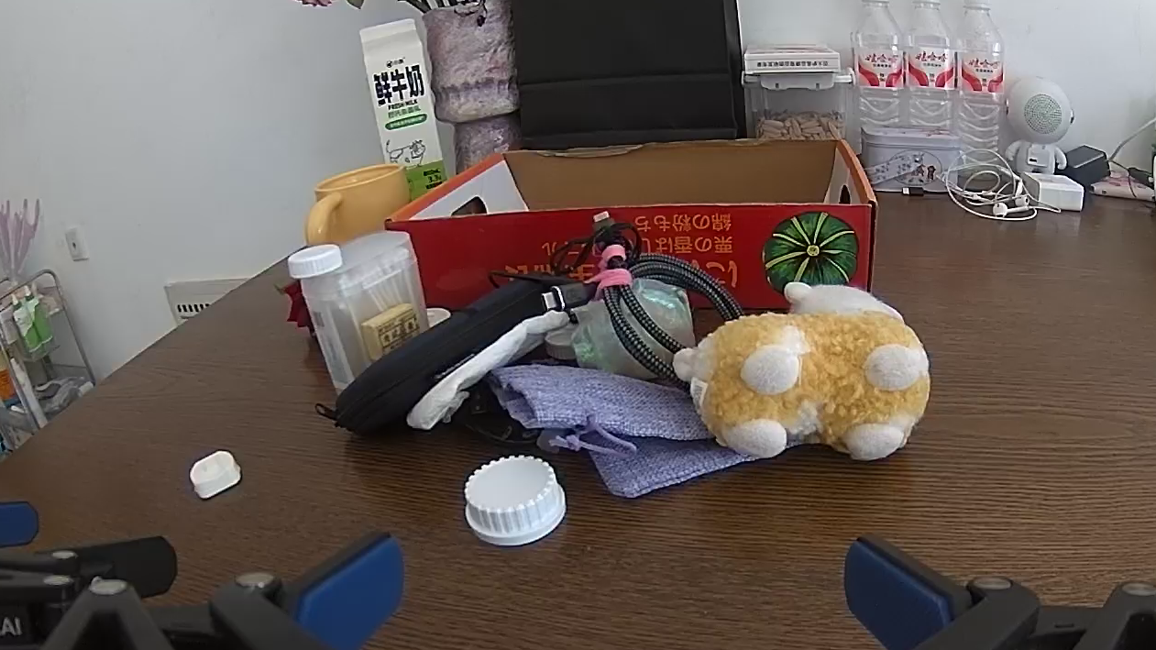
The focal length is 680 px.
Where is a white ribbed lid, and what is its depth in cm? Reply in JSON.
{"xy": [515, 496], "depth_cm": 26.4}
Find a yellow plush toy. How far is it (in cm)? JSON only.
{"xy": [836, 372], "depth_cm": 26.3}
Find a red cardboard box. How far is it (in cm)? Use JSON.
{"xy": [760, 214], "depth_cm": 39.4}
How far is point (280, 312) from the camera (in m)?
0.529
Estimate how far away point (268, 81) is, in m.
0.945
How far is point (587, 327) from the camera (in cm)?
35.0
